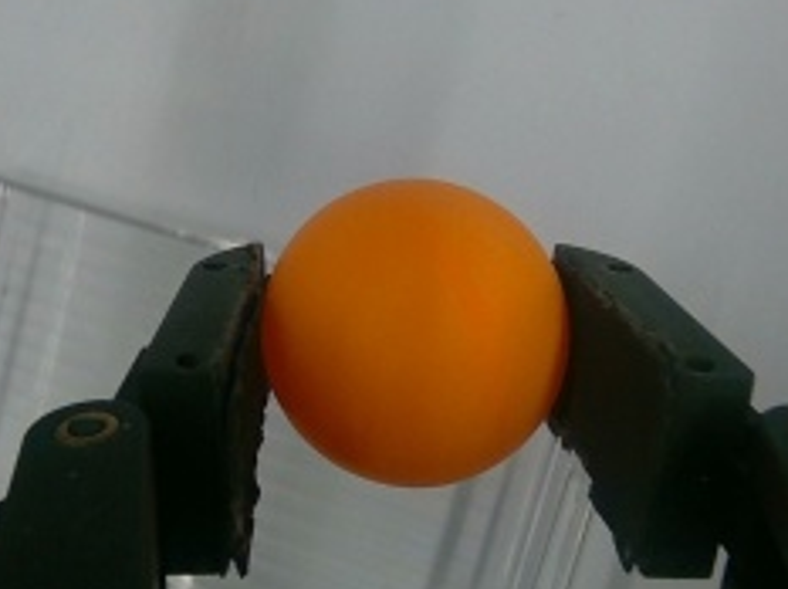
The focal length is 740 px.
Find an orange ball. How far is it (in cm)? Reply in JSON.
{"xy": [417, 316], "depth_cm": 7.6}
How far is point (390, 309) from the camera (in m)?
0.076
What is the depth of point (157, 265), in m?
0.310
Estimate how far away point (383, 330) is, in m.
0.076
